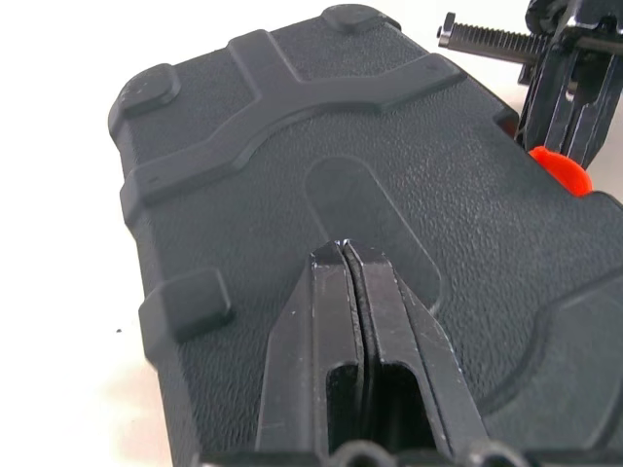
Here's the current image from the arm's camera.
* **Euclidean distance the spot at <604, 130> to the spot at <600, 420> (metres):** 0.11
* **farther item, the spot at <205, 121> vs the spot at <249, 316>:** spot at <205, 121>
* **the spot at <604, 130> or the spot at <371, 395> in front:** spot at <371, 395>
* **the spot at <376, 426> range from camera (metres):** 0.07
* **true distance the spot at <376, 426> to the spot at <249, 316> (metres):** 0.04
